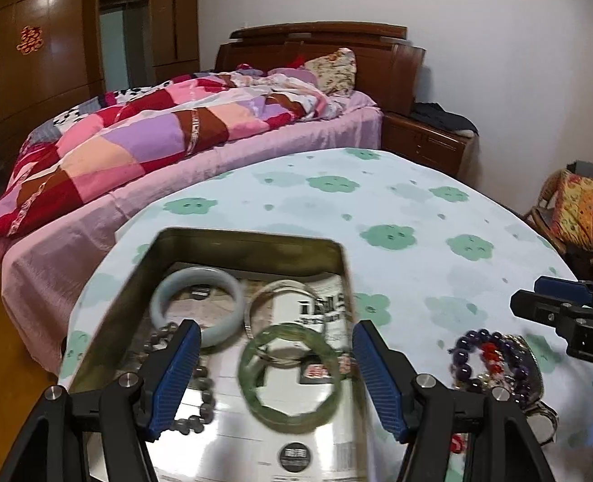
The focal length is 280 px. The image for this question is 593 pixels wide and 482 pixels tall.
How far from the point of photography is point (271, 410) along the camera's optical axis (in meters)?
0.128

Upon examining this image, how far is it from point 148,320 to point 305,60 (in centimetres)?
204.7

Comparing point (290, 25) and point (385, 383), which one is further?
point (290, 25)

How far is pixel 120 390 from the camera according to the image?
0.060 meters

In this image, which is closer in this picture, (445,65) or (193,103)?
(193,103)

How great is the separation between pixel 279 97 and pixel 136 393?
1360mm

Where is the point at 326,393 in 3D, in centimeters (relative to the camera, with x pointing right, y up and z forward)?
(2.0, -9.4, 15.4)

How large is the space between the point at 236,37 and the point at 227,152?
2.157m

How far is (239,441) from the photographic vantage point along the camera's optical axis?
12.4 centimetres

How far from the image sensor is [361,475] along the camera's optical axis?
0.353 ft

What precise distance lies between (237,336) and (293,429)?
7.7 cm

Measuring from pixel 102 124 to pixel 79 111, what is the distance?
3.089 ft

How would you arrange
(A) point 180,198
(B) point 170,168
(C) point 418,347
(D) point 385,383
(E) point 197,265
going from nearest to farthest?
(D) point 385,383 → (C) point 418,347 → (E) point 197,265 → (A) point 180,198 → (B) point 170,168

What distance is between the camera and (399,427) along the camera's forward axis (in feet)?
0.200

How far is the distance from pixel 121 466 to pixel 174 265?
205 mm

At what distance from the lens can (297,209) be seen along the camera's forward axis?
32.4 cm

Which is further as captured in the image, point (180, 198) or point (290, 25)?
point (290, 25)

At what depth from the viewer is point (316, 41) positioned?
169.7 cm

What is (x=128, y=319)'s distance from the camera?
0.523 ft

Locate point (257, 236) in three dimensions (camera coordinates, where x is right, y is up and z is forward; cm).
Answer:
(-3.0, 0.4, 21.3)

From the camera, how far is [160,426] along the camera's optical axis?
5.8cm

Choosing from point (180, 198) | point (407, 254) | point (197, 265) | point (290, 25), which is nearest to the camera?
point (197, 265)

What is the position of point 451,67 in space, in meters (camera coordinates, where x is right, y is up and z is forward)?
(1.019, 1.120, 1.331)
